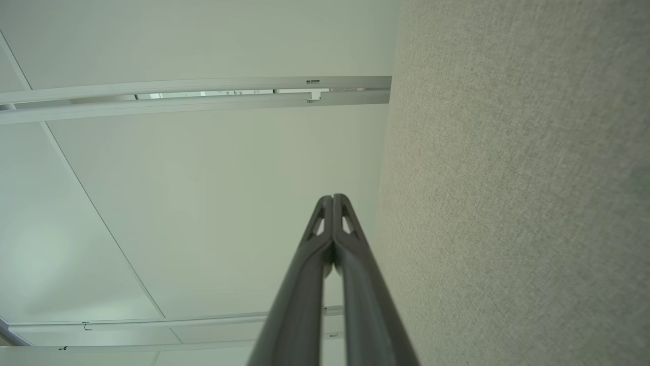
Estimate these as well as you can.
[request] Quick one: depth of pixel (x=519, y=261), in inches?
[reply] 6.1 inches
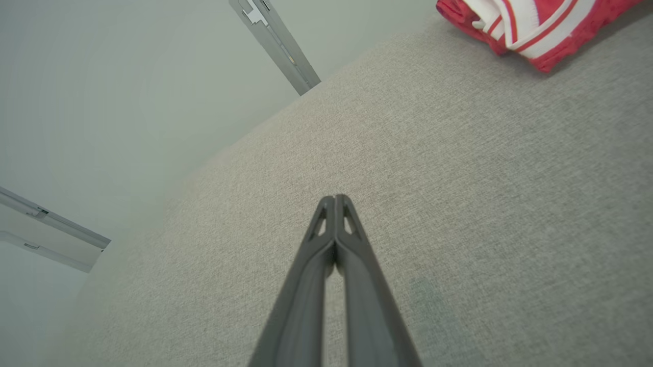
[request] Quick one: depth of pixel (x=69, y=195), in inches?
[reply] 32.7 inches
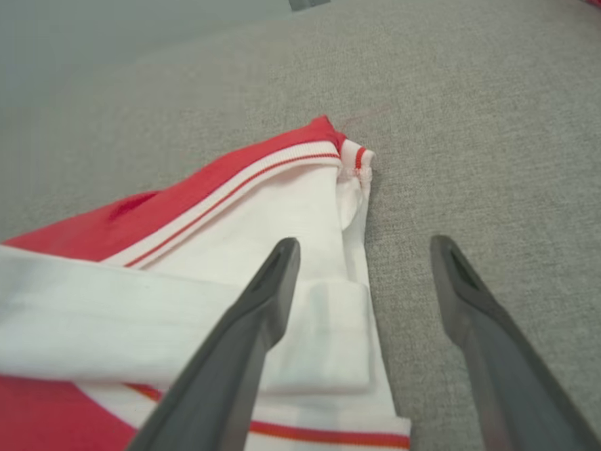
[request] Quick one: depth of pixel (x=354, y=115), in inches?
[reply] 7.3 inches
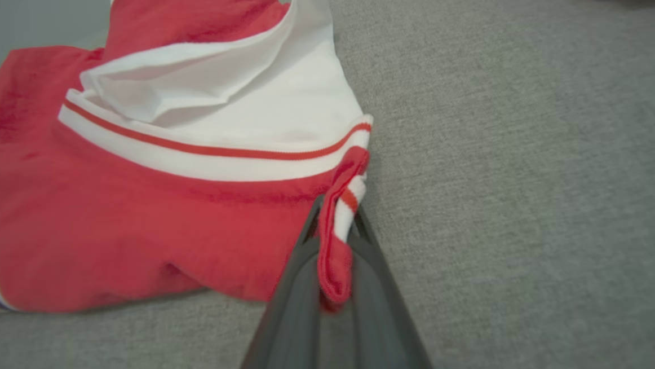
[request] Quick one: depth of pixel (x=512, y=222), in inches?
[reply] 3.7 inches
